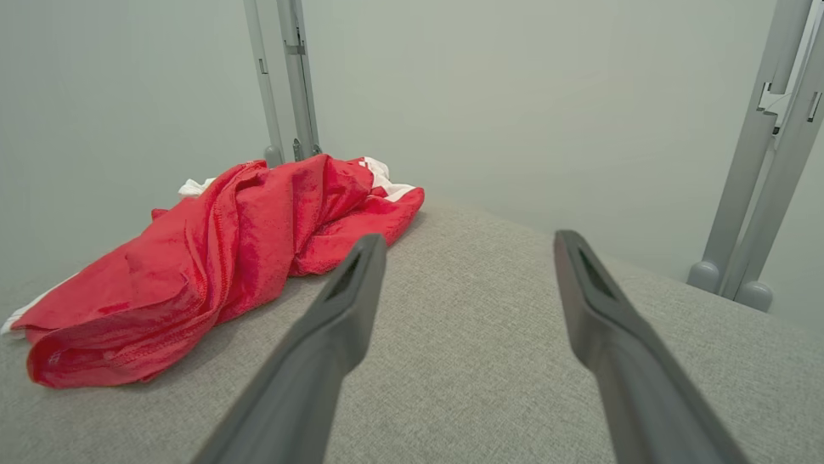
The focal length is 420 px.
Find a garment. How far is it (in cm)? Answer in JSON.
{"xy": [223, 256], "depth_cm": 30.2}
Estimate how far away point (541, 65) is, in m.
0.70
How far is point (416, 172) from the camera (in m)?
0.97
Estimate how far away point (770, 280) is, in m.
0.57
